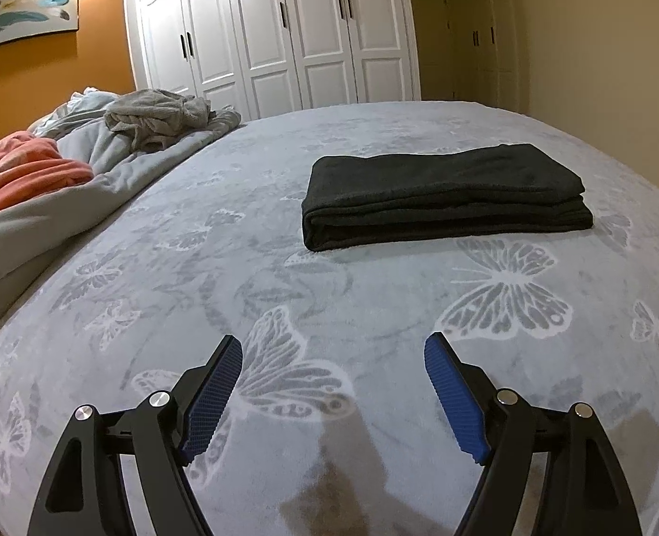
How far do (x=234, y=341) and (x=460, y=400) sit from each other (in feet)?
0.28

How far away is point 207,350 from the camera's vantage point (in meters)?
0.18

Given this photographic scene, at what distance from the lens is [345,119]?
88.6cm

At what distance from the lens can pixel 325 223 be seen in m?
0.24

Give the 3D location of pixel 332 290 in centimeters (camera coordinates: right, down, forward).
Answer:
(0.2, 1.6, 20.8)

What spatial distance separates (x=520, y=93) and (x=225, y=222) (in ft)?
10.11

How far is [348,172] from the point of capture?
33.0cm

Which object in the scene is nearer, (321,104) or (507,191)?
(507,191)

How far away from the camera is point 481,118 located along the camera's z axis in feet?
2.51

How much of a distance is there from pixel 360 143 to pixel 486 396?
1.891 feet

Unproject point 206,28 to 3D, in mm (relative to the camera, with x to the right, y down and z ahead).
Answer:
(-927, -1762, 1464)

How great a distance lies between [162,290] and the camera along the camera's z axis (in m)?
0.24

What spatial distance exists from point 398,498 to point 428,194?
0.22m

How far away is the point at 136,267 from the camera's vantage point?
287 millimetres

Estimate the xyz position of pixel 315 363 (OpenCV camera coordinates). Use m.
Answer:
(-0.008, 0.054, 0.160)

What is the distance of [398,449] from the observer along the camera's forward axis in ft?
0.36

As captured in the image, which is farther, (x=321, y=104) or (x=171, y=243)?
(x=321, y=104)

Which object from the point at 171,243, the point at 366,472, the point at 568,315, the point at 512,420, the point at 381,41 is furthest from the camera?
the point at 381,41

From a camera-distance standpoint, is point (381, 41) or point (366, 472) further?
point (381, 41)

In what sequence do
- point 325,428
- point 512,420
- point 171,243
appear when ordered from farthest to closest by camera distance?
point 171,243 > point 325,428 > point 512,420

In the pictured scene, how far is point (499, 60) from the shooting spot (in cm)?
213.7

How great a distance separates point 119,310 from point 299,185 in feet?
0.95

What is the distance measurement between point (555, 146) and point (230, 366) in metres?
0.75
